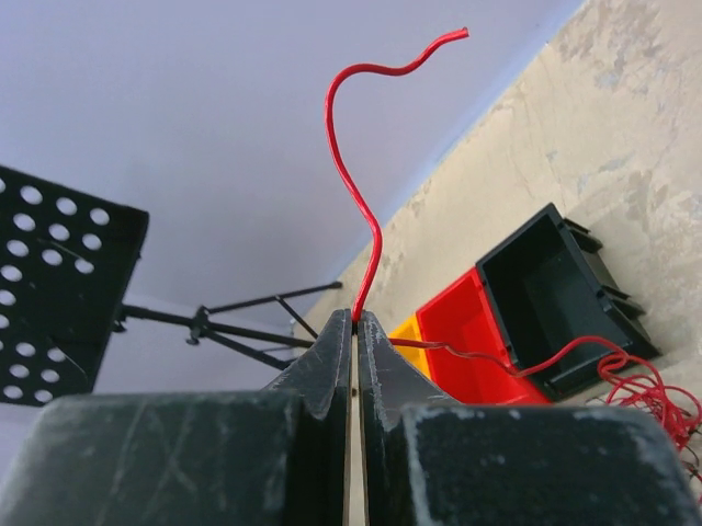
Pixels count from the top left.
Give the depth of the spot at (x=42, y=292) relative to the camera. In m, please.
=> About 0.65 m from the camera.
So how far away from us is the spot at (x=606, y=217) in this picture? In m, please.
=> Looks like 0.50 m.
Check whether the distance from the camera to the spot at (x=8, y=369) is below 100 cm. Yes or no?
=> yes
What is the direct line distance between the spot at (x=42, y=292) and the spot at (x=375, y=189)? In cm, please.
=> It comes to 59 cm.
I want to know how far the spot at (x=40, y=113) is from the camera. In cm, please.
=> Roughly 68 cm.
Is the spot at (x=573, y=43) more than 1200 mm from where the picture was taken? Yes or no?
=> no
